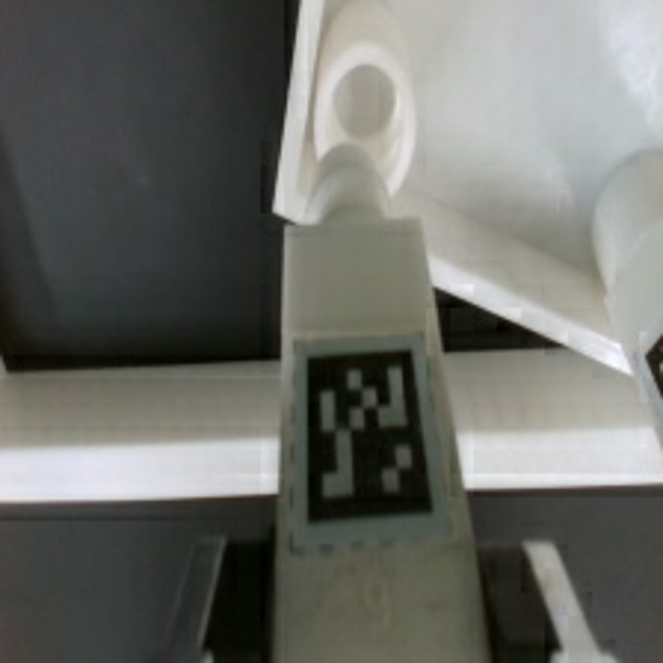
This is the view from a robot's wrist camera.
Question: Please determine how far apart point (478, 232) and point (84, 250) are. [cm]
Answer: 16.9 cm

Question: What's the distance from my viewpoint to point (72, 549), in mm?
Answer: 281 mm

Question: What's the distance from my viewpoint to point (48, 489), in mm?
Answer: 217 mm

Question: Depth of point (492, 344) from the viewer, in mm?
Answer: 218 mm

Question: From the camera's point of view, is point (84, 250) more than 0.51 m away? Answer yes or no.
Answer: no

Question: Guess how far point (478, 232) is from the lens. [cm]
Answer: 18.8 cm

